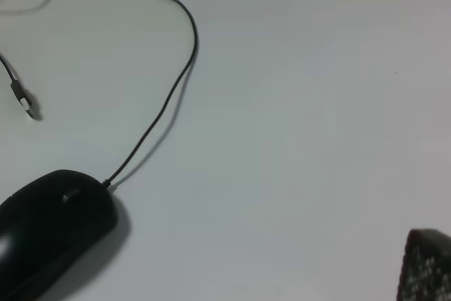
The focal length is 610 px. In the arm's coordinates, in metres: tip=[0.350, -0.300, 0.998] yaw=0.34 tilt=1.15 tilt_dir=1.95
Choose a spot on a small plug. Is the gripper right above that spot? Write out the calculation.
Small plug: at (27, 105)
Where the gripper would land: below the image
Gap right in the image ≈ -0.101 m
Gap up in the image ≈ 0.274 m
Image right, in the arm's axes = (cos(yaw), sin(yaw)) = (cos(0.34), sin(0.34)) = (0.943, 0.333)
Image up, in the arm's axes = (-sin(yaw), cos(yaw)) = (-0.333, 0.943)
Move = gap right · image right + gap up · image up = -0.101 · (0.943, 0.333) + 0.274 · (-0.333, 0.943) = (-0.186, 0.225) m
Target = tip + move = (0.350, -0.300) + (-0.186, 0.225) = (0.164, -0.075) m
Distance to move = √((-0.186)² + 0.225²) = 0.292 m
Lined up (within 0.02 m)? 0.292 ≥ 0.02, so no
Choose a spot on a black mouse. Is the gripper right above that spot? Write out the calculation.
Black mouse: at (40, 242)
Where the gripper would land: below the image
Gap right in the image ≈ -0.075 m
Gap up in the image ≈ 0.140 m
Image right, in the arm's axes = (cos(yaw), sin(yaw)) = (cos(0.34), sin(0.34)) = (0.943, 0.333)
Image up, in the arm's axes = (-sin(yaw), cos(yaw)) = (-0.333, 0.943)
Move = gap right · image right + gap up · image up = -0.075 · (0.943, 0.333) + 0.140 · (-0.333, 0.943) = (-0.117, 0.107) m
Target = tip + move = (0.350, -0.300) + (-0.117, 0.107) = (0.233, -0.193) m
Distance to move = √((-0.117)² + 0.107²) = 0.159 m
Lined up (within 0.02 m)? 0.159 ≥ 0.02, so no
